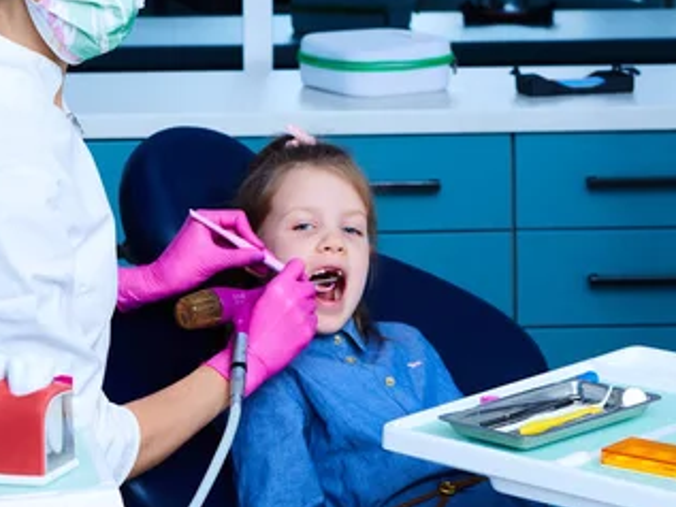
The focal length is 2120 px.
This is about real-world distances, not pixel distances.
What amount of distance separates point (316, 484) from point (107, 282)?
39cm

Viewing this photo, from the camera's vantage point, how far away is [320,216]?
2551mm

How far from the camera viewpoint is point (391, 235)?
11.4ft

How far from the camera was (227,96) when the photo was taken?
3.63m

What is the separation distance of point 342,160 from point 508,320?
0.35 metres

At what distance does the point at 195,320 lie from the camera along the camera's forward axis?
2371 mm

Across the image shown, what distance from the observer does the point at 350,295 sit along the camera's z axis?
255 centimetres

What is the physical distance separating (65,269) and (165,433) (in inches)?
8.9

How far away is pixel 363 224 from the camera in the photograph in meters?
2.58

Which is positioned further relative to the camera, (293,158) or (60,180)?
(293,158)

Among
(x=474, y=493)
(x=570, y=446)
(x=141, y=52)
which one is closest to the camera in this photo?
(x=570, y=446)

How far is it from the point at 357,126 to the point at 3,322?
1.46 metres

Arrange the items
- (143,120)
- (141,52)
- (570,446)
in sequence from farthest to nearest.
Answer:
(141,52), (143,120), (570,446)

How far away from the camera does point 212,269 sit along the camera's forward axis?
7.98ft

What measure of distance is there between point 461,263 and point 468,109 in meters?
0.25

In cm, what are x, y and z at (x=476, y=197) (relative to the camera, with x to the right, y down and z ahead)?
(23, -9, 346)

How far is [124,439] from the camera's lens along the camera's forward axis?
2.12 m

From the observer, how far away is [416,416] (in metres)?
2.16

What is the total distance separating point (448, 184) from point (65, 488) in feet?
6.50

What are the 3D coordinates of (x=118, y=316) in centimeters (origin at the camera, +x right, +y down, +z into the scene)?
(-26, 7, 250)

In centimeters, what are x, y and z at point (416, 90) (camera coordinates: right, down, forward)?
(13, -28, 361)

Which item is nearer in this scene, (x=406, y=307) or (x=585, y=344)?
(x=406, y=307)

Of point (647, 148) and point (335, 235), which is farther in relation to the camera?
point (647, 148)
